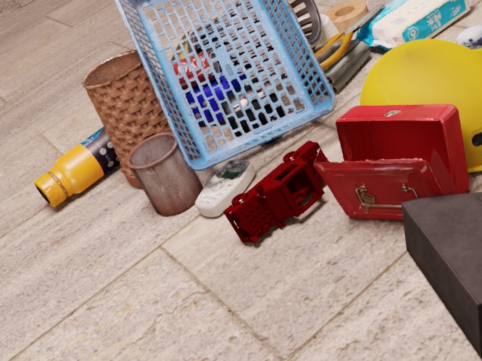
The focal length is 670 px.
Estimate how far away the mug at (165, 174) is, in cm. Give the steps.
Endpoints: (145, 139), (187, 209)
True span ≈ 13.4 cm
Apparent span = √((187 − 145)² + (209 − 139)²) = 82 px
Distance from the camera = focal length × true span / apparent span = 670 × 13.4 / 82 = 109.5 cm
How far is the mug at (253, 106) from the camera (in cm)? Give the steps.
Endpoints: (222, 76), (246, 133)
True span ≈ 10.8 cm
Apparent span = √((246 − 222)² + (133 − 76)²) = 62 px
Distance from the camera = focal length × true span / apparent span = 670 × 10.8 / 62 = 116.7 cm
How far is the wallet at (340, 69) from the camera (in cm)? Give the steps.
Endpoints: (325, 75), (366, 44)
True span ≈ 9.5 cm
Apparent span = √((366 − 325)² + (75 − 44)²) = 51 px
Distance from the camera = focal length × true span / apparent span = 670 × 9.5 / 51 = 124.8 cm
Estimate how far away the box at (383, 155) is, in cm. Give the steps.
Endpoints: (315, 163), (466, 163)
True span ≈ 19.4 cm
Apparent span = 466 − 315 = 151 px
Distance from the camera = focal length × true span / apparent span = 670 × 19.4 / 151 = 86.1 cm
